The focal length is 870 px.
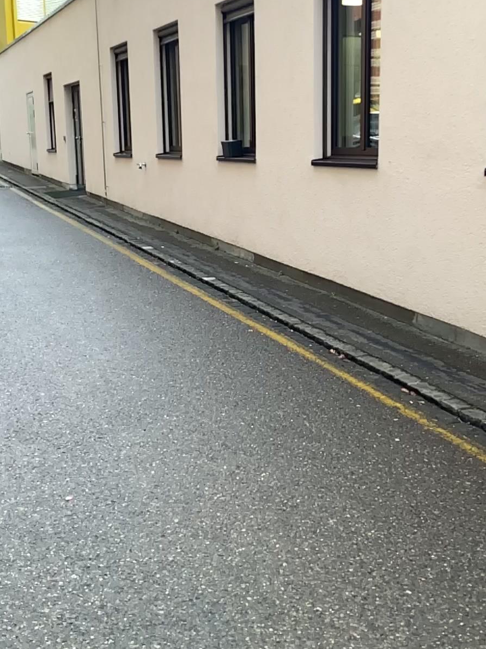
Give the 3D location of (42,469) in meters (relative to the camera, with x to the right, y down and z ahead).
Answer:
(-0.88, 0.64, 3.91)

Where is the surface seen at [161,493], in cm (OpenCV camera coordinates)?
(-34, 71, 370)

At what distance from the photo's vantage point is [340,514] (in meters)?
3.55

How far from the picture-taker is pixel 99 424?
449 centimetres

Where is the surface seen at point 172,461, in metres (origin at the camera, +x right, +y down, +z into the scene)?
(-0.32, 0.63, 4.06)

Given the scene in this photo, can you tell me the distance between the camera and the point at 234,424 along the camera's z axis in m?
4.58

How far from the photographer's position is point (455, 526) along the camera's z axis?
3455 millimetres

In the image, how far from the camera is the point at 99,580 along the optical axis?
9.86 feet

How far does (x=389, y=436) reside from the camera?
4.47m

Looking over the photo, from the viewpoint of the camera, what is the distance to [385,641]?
2675mm

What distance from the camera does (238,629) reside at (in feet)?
8.96

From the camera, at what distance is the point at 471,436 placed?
4.46 m
